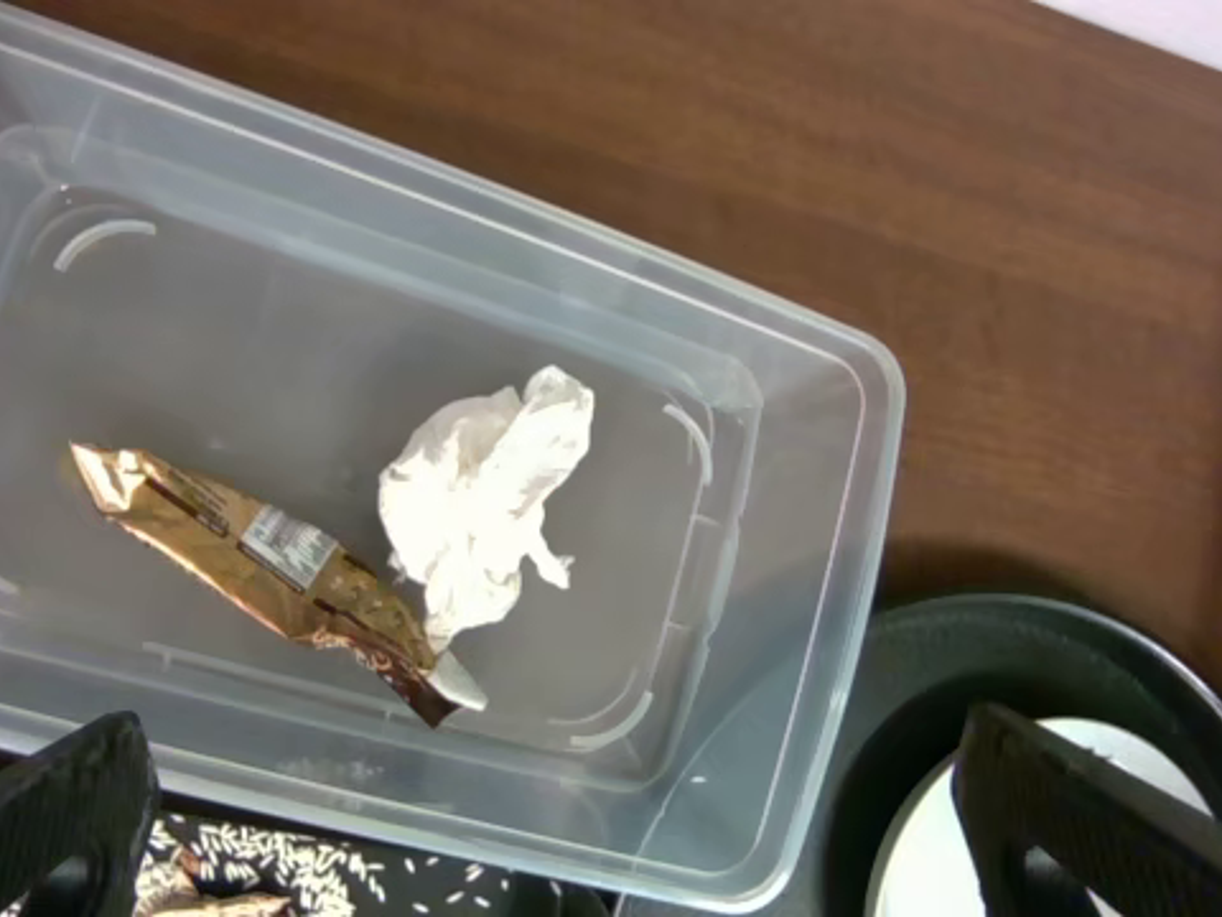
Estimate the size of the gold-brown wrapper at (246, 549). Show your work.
Physical size ≈ 14.3 cm
Opposite edges: (75, 446), (435, 664)
Size in the image = √((435 - 75)² + (664 - 446)²) = 421 px
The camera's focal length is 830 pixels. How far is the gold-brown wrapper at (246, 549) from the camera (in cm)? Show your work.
Depth = focal length · physical size / size in the image = 830 · 14.3 / 421 = 28.2 cm
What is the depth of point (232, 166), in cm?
28.5
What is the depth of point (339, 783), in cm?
27.9
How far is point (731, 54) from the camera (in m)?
0.390
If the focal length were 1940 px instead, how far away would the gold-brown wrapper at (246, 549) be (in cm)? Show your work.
Depth = focal length · physical size / size in the image = 1940 · 14.3 / 421 = 65.9 cm
